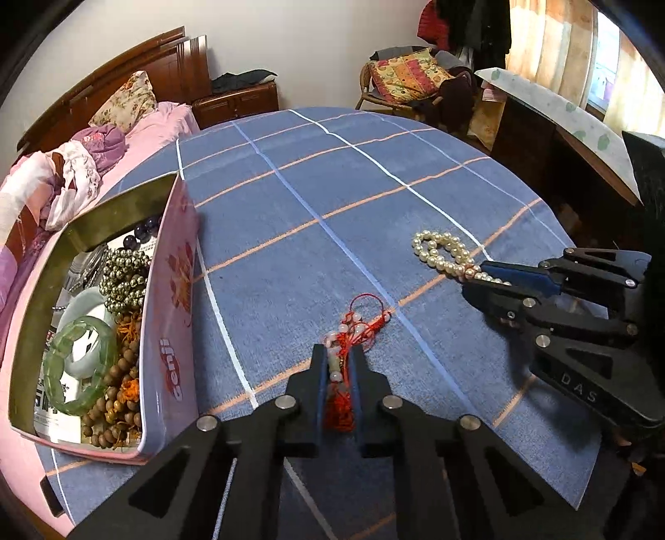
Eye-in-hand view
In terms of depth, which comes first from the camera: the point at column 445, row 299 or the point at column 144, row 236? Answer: point at column 445, row 299
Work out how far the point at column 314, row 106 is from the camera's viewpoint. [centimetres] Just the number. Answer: 168.0
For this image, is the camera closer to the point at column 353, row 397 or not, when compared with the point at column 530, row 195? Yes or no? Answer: Yes.
